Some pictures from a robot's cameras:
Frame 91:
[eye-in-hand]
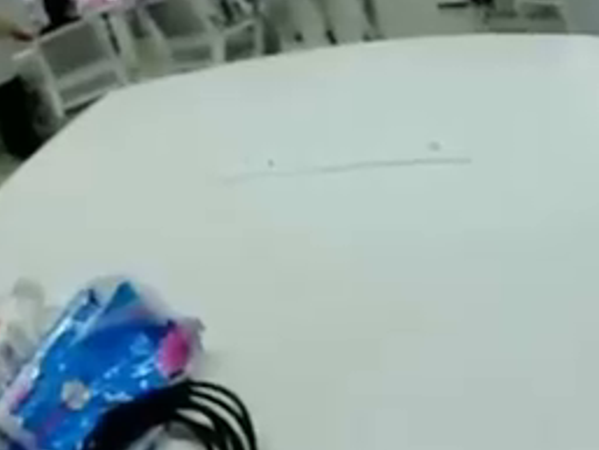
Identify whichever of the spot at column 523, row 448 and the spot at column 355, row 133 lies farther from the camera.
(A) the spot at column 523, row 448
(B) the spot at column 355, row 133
(B)
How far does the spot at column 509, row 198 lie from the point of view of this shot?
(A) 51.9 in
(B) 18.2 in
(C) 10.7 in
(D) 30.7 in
(B)
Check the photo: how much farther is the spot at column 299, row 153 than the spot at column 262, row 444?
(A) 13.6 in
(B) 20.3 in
(A)
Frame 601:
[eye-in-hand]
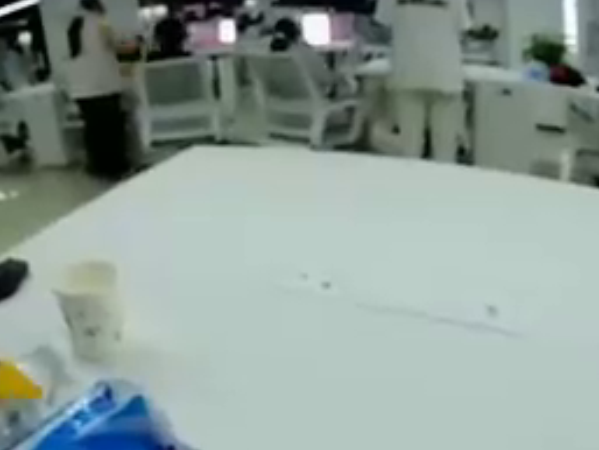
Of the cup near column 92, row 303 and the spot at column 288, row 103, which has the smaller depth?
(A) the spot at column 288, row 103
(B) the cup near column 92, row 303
(B)
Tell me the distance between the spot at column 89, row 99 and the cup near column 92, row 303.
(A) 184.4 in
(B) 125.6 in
(B)
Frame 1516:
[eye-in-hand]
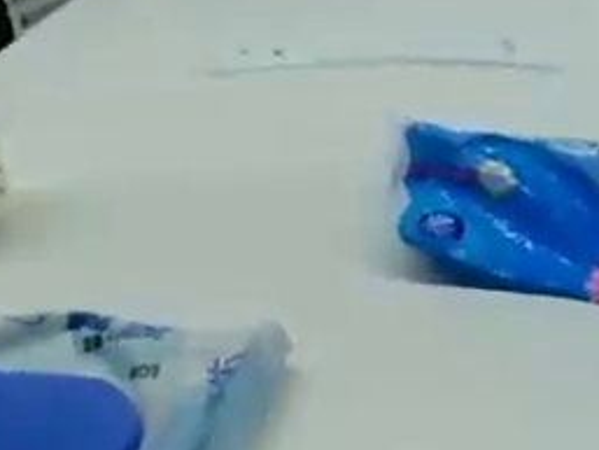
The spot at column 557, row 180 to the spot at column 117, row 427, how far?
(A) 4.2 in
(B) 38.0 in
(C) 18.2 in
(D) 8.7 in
(D)
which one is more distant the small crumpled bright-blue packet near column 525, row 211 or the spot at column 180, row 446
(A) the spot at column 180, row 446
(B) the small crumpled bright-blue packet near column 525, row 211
(B)
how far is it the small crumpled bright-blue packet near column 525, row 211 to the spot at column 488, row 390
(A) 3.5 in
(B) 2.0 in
(A)
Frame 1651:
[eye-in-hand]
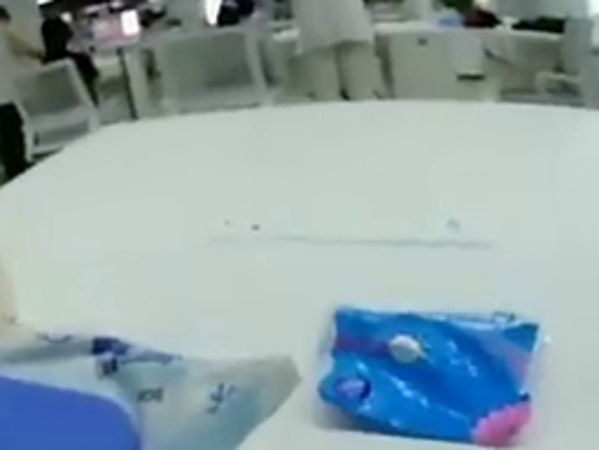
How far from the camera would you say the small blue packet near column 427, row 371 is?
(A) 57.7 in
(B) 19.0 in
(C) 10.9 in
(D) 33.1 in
(C)
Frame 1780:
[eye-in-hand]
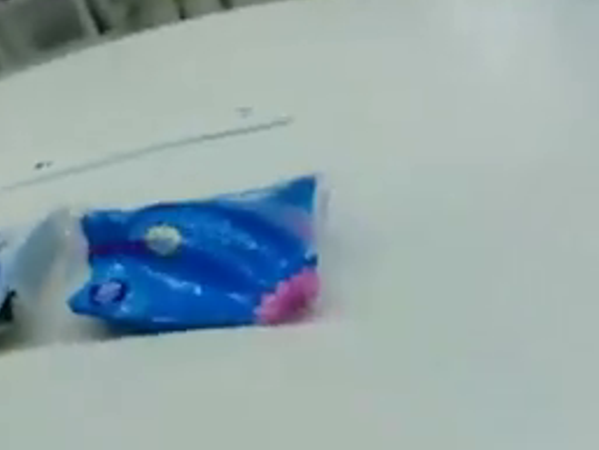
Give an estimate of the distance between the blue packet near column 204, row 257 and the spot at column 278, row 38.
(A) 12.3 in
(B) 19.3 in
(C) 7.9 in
(B)
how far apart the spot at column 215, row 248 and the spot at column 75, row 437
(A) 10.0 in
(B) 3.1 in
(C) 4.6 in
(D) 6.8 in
(C)
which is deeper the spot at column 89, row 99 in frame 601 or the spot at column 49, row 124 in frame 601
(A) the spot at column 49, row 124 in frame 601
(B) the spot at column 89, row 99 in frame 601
(A)
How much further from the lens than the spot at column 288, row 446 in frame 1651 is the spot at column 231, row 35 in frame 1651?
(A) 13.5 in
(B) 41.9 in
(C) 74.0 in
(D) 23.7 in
(C)
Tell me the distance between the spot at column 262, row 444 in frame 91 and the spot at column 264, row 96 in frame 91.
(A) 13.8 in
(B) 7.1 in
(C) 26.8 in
(C)
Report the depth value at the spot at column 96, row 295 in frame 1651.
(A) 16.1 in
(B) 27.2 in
(A)
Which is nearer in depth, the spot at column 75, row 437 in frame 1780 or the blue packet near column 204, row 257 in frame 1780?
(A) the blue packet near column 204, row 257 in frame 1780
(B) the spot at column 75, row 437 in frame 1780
(B)
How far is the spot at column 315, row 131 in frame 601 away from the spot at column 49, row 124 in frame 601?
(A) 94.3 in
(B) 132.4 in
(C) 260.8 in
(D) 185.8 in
(A)
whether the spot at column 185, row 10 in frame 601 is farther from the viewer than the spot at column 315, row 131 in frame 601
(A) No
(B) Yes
(B)
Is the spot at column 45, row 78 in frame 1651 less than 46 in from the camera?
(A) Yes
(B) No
(B)
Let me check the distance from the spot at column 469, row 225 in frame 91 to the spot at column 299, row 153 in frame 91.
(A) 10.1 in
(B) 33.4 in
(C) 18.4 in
(A)
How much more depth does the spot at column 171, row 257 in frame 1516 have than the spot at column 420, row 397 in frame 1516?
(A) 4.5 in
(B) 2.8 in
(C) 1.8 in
(B)
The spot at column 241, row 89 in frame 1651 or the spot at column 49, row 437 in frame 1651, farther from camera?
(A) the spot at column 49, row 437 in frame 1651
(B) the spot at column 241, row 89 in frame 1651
(B)
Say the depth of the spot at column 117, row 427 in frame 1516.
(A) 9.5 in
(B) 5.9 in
(B)
